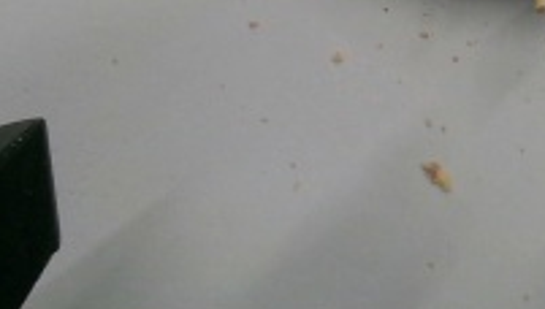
distance from point (340,77) to point (475,218) (metres):
0.05
point (475,218) depth value (metres):
0.13
point (117,82) ↔ point (44,20) distance (metres):
0.03
